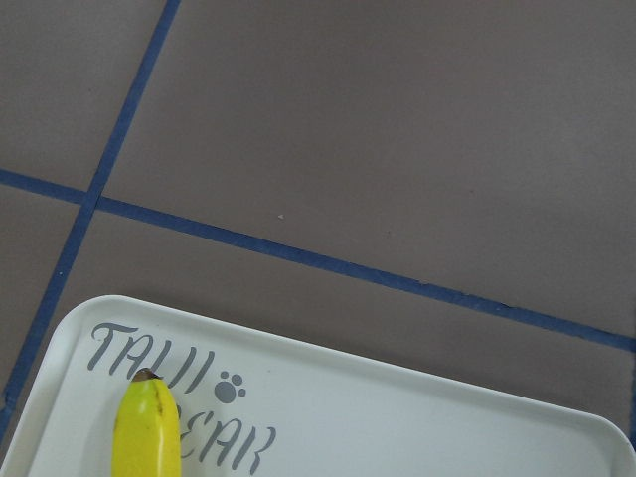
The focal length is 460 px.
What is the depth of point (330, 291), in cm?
31.7
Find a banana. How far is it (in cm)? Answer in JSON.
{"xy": [146, 446], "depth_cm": 25.4}
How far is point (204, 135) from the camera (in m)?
0.336
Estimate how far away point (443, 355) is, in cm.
31.3
